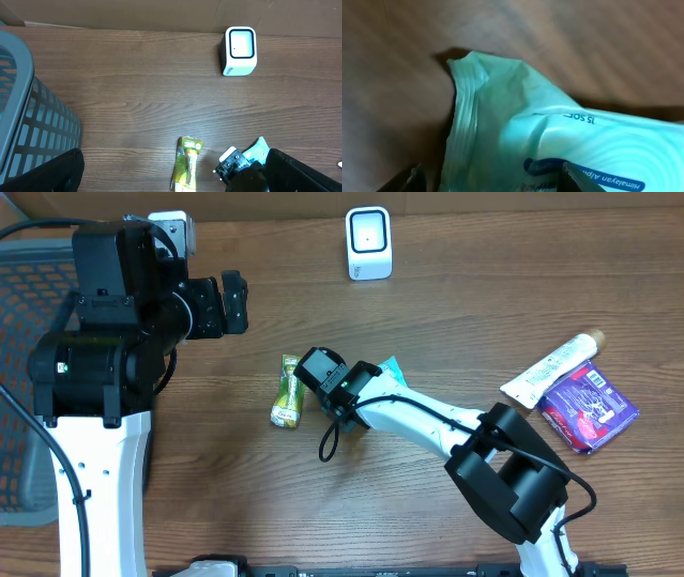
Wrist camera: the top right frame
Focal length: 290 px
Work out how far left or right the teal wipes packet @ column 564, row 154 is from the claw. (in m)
Looks like 0.026 m right.

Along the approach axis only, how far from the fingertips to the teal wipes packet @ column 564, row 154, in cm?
0.7 cm in the pointing direction.

